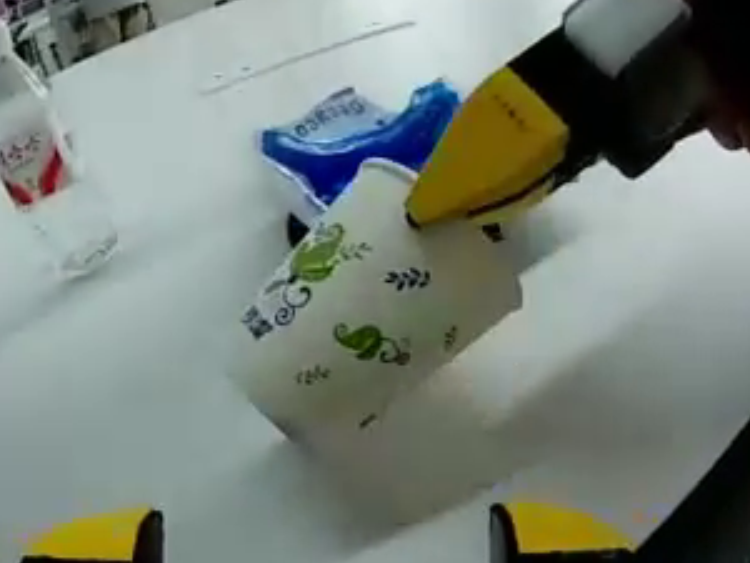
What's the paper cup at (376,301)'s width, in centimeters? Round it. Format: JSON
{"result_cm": 8}
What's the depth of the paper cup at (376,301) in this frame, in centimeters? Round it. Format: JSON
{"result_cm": 15}
